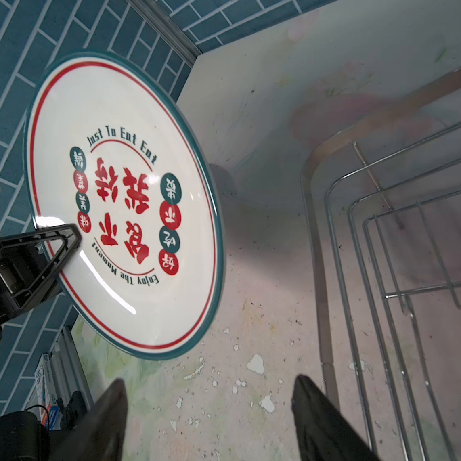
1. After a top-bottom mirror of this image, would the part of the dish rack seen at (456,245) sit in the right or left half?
Right.
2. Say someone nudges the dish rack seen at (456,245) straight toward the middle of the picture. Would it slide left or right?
Left.
